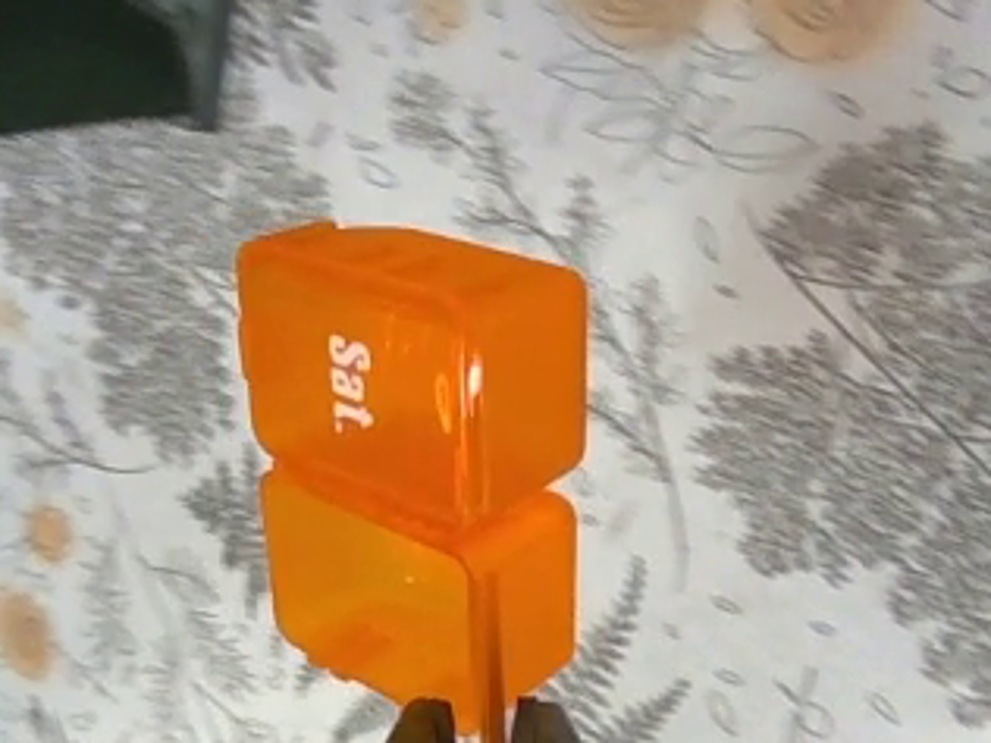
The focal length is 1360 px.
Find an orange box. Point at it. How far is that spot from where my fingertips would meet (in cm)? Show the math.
Where the fingertips would meet: at (488, 725), depth ≈ 14.9 cm
Orange box: at (412, 330), depth ≈ 14.8 cm
Forward = object depth − fingertip depth = 14.8 − 14.9 = -0.1 cm
Right of the fingertips ≈ -0.8 cm
Down from the fingertips ≈ -4.3 cm
Total distance = √(forward² + right² + down²) = √((-0.1)² + (-0.8)² + (-4.3)²) = 4.4 cm
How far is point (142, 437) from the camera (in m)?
0.384
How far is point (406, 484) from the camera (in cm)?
15.7
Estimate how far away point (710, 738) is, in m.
0.294
